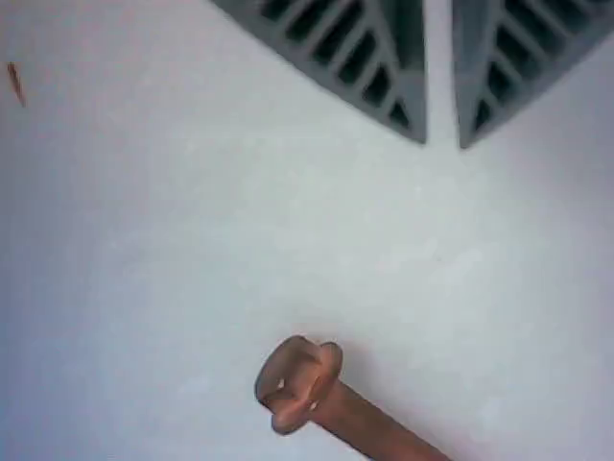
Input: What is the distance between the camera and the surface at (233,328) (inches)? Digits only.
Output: 6.8
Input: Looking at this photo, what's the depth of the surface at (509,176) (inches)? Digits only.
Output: 7.8
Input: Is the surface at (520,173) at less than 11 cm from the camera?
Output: no
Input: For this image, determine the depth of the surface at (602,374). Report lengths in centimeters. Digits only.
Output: 17.4
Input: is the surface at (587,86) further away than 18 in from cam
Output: no
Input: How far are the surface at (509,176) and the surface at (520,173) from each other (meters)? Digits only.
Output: 0.005
